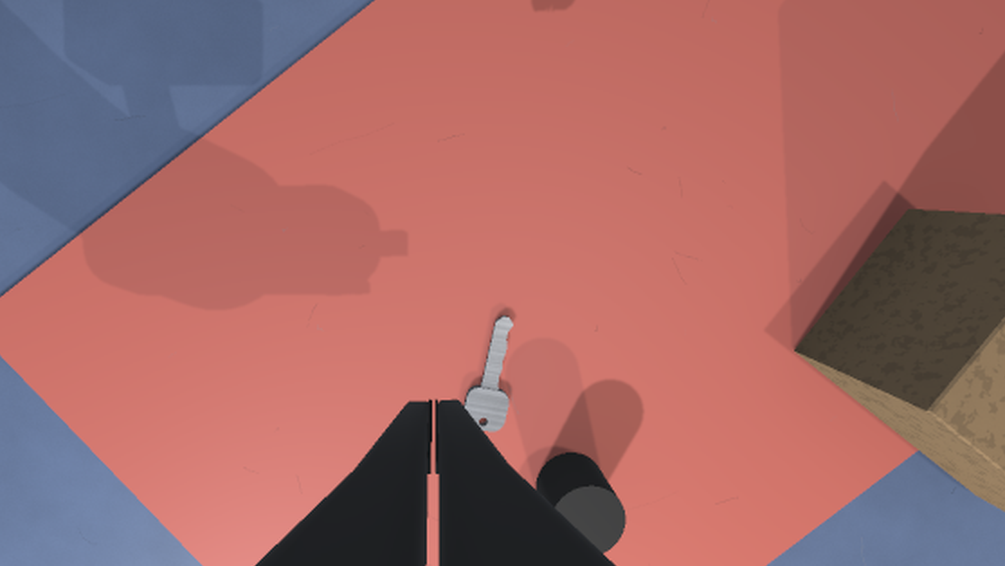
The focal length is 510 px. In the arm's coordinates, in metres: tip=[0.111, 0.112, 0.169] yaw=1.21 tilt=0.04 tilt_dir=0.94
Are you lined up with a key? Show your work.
Key: pixel (488, 390)
Spot straight below the gripper: (427, 320)
Error right in the picture ~ 0.026 m
Error up in the picture ~ -0.031 m
Picture right, in the arm's axes = (cos(yaw), sin(yaw)) = (cos(1.21), sin(1.21)) = (0.353, 0.936)
Picture up, in the arm's axes = (-sin(yaw), cos(yaw)) = (-0.936, 0.353)
Move = error right * picture right + error up * picture up = 0.026 * (0.353, 0.936) + (-0.031) * (-0.936, 0.353) = (0.038, 0.013) m
New position = tip + move = (0.111, 0.112) + (0.038, 0.013) = (0.149, 0.125) m
Length of the move = sqrt(0.038**2 + 0.013**2) = 0.040 m
Lined up (within 0.02 m)? 0.040 >= 0.02, so no
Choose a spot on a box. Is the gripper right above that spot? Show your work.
Box: pixel (941, 345)
Spot straight below the gripper: (427, 320)
Error right in the picture ~ 0.180 m
Error up in the picture ~ -0.002 m
Picture right, in the arm's axes = (cos(yaw), sin(yaw)) = (cos(1.21), sin(1.21)) = (0.353, 0.936)
Picture up, in the arm's axes = (-sin(yaw), cos(yaw)) = (-0.936, 0.353)
Move = error right * picture right + error up * picture up = 0.180 * (0.353, 0.936) + (-0.002) * (-0.936, 0.353) = (0.065, 0.168) m
New position = tip + move = (0.111, 0.112) + (0.065, 0.168) = (0.176, 0.280) m
Length of the move = sqrt(0.065**2 + 0.168**2) = 0.180 m
Lined up (within 0.02 m)? 0.180 >= 0.02, so no
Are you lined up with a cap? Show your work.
Cap: pixel (584, 498)
Spot straight below the gripper: (427, 320)
Error right in the picture ~ 0.060 m
Error up in the picture ~ -0.068 m
Picture right, in the arm's axes = (cos(yaw), sin(yaw)) = (cos(1.21), sin(1.21)) = (0.353, 0.936)
Picture up, in the arm's axes = (-sin(yaw), cos(yaw)) = (-0.936, 0.353)
Move = error right * picture right + error up * picture up = 0.060 * (0.353, 0.936) + (-0.068) * (-0.936, 0.353) = (0.085, 0.032) m
New position = tip + move = (0.111, 0.112) + (0.085, 0.032) = (0.196, 0.144) m
Length of the move = sqrt(0.085**2 + 0.032**2) = 0.091 m
Lined up (within 0.02 m)? 0.091 >= 0.02, so no
